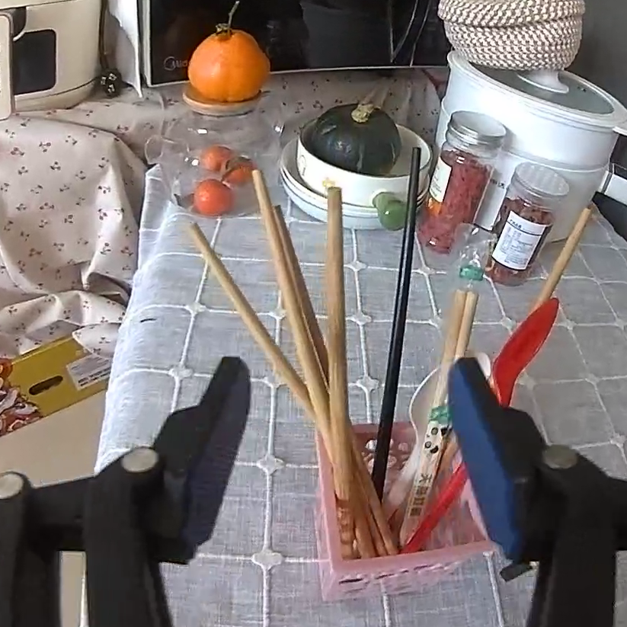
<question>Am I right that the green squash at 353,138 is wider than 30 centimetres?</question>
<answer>No</answer>
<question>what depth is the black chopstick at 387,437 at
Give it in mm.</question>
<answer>215 millimetres</answer>
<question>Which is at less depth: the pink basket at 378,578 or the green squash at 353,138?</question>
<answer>The pink basket</answer>
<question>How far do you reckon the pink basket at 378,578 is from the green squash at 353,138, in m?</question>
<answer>0.403 metres</answer>
